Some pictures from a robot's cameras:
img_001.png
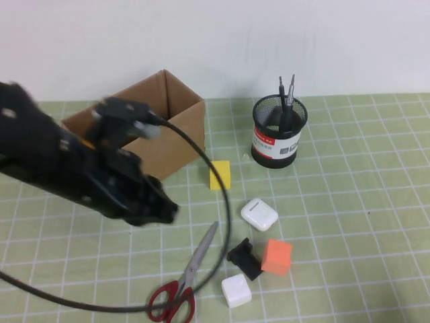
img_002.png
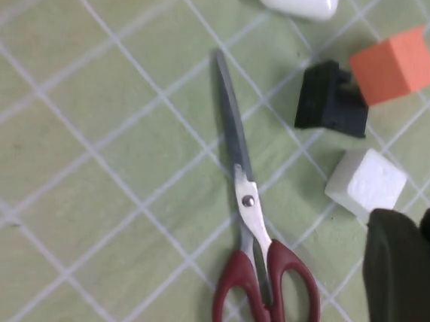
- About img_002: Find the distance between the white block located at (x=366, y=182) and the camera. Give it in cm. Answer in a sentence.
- The picture puts the white block located at (x=366, y=182) at a depth of 26.1 cm.
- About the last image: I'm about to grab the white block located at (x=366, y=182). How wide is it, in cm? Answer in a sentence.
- The white block located at (x=366, y=182) has a width of 4.0 cm.
